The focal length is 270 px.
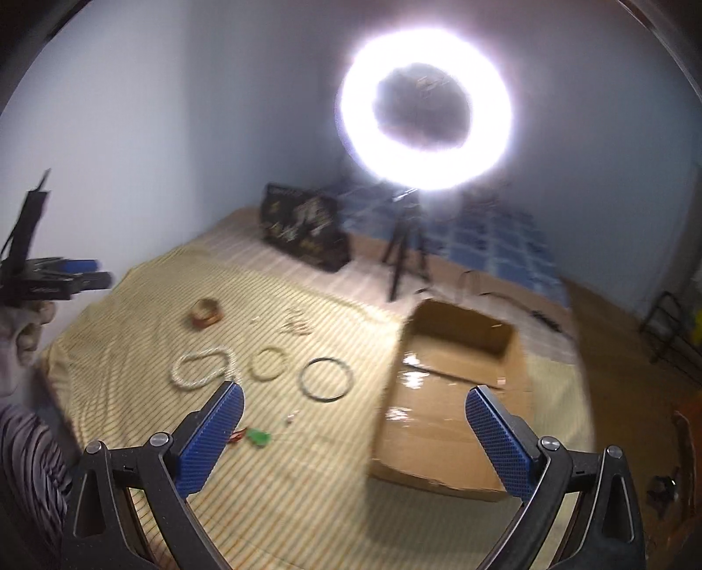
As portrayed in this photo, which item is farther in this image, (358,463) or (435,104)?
(435,104)

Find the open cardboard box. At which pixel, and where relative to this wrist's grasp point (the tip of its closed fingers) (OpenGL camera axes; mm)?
(452, 395), offset (130, -83, -197)

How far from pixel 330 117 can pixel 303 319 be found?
964 millimetres

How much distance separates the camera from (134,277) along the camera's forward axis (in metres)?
0.459

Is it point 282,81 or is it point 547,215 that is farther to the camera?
point 547,215

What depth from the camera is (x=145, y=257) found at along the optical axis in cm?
50.8

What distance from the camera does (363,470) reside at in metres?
0.247

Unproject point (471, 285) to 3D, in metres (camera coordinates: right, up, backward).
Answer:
(0.262, 0.043, -0.561)

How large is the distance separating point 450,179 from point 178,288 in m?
0.535

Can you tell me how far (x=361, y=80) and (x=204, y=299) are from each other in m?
0.454

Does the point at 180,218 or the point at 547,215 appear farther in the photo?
the point at 547,215

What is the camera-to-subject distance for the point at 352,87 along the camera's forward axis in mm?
330

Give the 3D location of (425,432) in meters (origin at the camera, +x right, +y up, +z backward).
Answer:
(0.084, -0.149, -0.282)

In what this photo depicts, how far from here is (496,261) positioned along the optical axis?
0.714 m

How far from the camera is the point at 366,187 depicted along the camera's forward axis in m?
1.187

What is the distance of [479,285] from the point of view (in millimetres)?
561

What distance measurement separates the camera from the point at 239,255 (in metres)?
0.564

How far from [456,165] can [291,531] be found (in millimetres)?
522
